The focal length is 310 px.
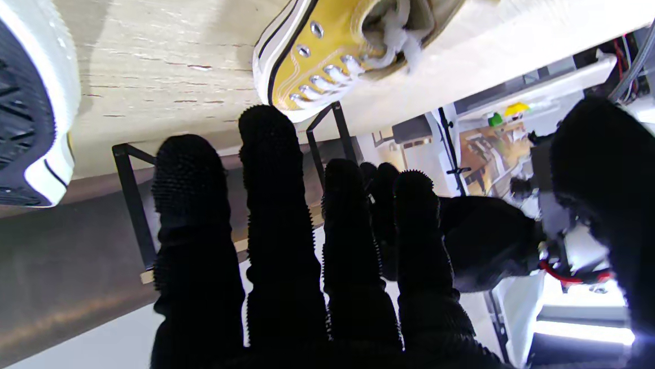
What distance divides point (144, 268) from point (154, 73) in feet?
1.390

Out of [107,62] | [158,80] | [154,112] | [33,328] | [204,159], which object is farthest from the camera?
[33,328]

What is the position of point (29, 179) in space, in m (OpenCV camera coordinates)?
(-0.164, -0.003, 0.175)

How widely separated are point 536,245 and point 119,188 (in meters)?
0.587

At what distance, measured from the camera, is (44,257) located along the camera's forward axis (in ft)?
1.498

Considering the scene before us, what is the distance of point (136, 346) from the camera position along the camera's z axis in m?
0.510

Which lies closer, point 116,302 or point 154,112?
point 154,112

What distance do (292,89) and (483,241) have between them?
171mm

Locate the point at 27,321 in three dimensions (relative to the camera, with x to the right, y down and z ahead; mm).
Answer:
(-406, 185, 435)

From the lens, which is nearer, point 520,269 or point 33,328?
point 520,269

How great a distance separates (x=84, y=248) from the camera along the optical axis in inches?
19.24

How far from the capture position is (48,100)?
4.46 inches

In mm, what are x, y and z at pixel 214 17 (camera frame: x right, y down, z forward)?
(-67, -99, 183)

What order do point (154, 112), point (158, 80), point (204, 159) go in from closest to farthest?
1. point (204, 159)
2. point (158, 80)
3. point (154, 112)

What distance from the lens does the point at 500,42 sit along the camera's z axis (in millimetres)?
399

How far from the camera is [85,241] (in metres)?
0.491

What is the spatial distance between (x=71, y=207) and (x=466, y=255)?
557mm

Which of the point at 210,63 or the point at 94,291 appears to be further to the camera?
the point at 94,291

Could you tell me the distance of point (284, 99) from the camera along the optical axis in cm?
22.3

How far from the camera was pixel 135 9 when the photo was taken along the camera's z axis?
6.21 inches

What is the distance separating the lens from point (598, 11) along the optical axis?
385 millimetres

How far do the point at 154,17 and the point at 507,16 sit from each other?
33.3cm

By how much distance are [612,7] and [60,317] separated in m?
0.876
